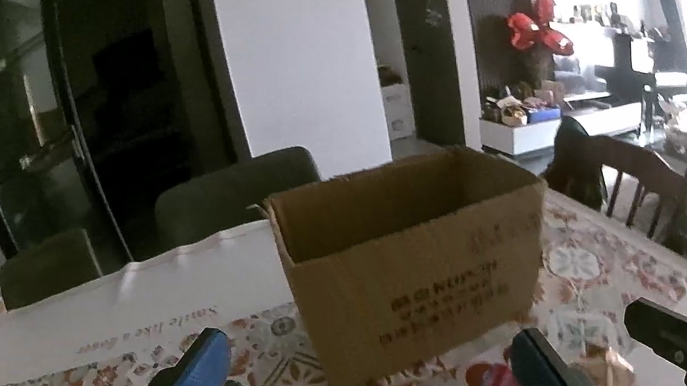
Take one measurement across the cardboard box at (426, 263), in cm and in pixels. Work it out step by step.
Real size ≈ 20.3 cm
Edge pixels: (394, 163), (453, 346)
Size in the image = √((453 - 394)² + (346 - 163)²) = 192 px
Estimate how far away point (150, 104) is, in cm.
125.9
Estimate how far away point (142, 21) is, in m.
1.093
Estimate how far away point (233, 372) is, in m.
0.348
